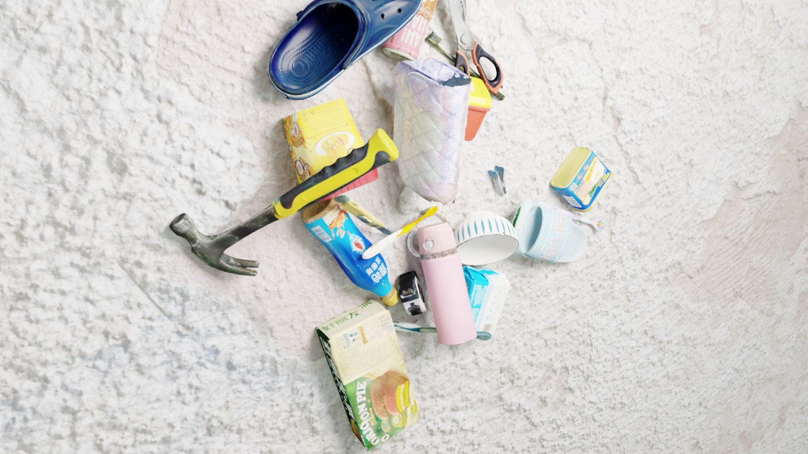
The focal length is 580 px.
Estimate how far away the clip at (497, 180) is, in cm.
104.2
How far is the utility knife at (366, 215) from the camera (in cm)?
88.3
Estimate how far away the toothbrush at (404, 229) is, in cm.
93.2
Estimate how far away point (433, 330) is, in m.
1.001
